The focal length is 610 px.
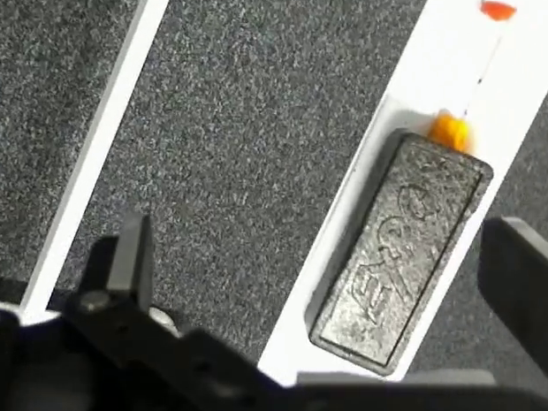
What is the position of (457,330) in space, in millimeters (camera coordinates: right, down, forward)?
(494, 338, 1773)

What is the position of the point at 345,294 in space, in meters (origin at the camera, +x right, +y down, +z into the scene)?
(0.037, 0.047, 0.334)

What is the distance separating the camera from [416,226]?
328 millimetres

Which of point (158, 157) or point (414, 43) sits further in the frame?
point (158, 157)

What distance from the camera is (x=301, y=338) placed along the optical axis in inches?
14.13

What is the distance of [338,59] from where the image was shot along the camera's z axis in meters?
1.254

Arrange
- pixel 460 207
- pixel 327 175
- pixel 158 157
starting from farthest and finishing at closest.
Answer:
pixel 327 175 > pixel 158 157 > pixel 460 207

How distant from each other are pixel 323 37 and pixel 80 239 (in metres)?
0.619

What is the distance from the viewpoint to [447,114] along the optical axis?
0.361m

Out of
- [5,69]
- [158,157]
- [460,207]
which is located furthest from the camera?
[158,157]

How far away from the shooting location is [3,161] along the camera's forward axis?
0.981 metres

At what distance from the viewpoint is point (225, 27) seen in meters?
1.102

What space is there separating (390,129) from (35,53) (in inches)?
30.82

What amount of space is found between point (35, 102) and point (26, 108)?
1.7 centimetres

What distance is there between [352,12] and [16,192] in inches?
29.24

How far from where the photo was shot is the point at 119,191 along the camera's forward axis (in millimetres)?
1109

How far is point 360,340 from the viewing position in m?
0.340

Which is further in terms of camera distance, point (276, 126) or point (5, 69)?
point (276, 126)

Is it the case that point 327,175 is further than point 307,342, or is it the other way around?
point 327,175

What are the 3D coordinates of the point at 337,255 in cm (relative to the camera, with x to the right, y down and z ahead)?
(3.3, 2.7, 33.8)

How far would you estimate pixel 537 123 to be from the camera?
162.6 centimetres

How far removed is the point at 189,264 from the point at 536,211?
1016 mm

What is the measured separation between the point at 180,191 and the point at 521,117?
0.871 meters
